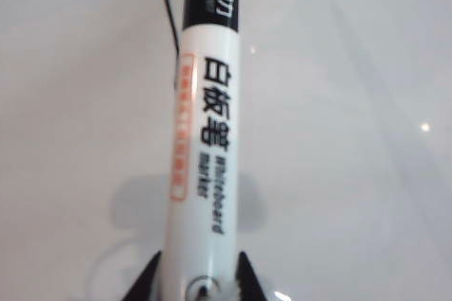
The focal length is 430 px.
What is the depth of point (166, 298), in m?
0.081
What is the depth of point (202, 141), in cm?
9.2
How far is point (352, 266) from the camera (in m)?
0.224
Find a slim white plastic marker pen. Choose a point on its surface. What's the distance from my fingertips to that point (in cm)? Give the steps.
Where the fingertips would meet: at (202, 260), depth ~ 9.6 cm
Slim white plastic marker pen: at (200, 257), depth ~ 8.4 cm
Forward = object depth - fingertip depth = 8.4 - 9.6 = -1.2 cm
Right of the fingertips ~ 0.1 cm
Down from the fingertips ~ -0.5 cm
Total distance = sqrt(forward**2 + right**2 + down**2) = sqrt((-1.2)**2 + 0.1**2 + (-0.5)**2) = 1.3 cm
